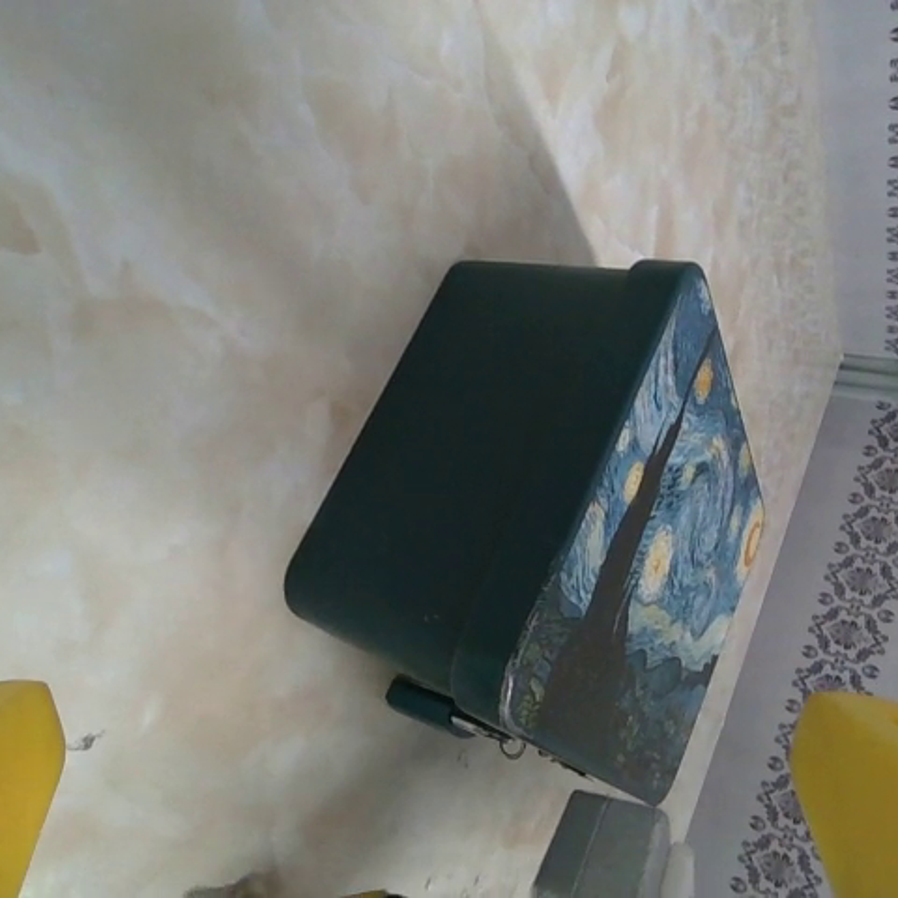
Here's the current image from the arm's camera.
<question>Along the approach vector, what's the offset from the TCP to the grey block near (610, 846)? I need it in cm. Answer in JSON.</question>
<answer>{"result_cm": 4}</answer>
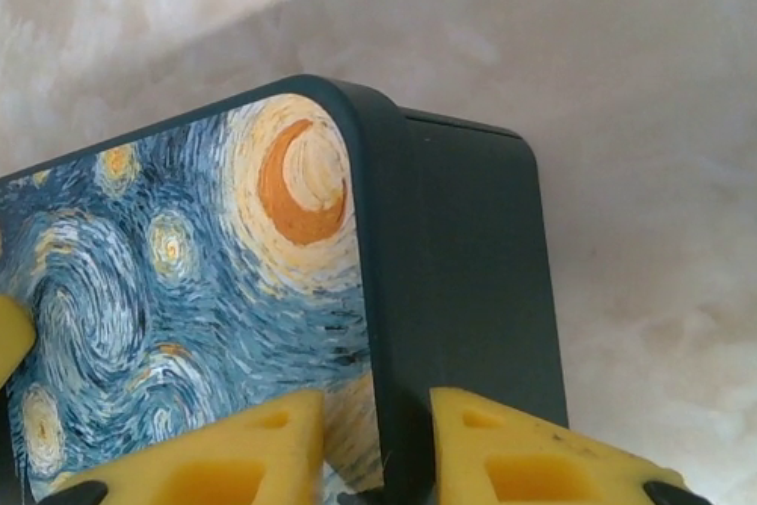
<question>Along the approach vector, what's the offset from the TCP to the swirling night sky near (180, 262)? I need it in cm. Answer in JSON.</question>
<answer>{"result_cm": 3}</answer>
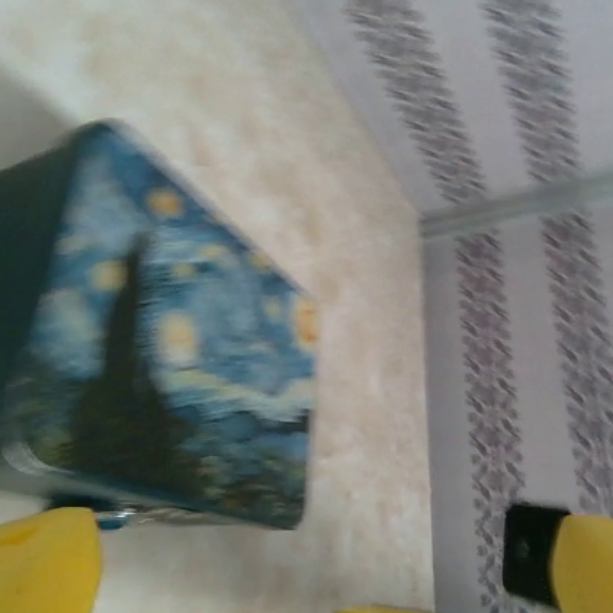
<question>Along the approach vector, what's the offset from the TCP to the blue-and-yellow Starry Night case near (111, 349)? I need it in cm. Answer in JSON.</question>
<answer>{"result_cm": 10}</answer>
